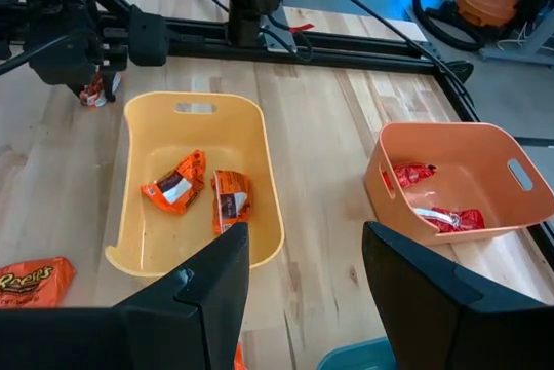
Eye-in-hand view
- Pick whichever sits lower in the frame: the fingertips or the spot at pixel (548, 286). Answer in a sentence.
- In the frame, the spot at pixel (548, 286) appears lower than the fingertips.
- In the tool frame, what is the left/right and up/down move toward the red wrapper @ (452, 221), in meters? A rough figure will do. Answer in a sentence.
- Move the gripper 0.18 m to the right and 0.12 m down.
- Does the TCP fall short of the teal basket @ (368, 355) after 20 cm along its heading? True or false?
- false
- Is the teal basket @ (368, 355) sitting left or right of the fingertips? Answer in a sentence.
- To reach the teal basket @ (368, 355), the hand has to go right.
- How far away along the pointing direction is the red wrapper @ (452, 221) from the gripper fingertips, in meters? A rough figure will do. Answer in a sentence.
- In the pointing direction, the distance still to close between the jaws and the red wrapper @ (452, 221) is 0.24 m.
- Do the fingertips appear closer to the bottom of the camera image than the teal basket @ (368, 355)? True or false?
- False.
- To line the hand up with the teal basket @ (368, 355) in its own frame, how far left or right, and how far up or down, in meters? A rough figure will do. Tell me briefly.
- It's 0.06 m to the right and 0.16 m down.
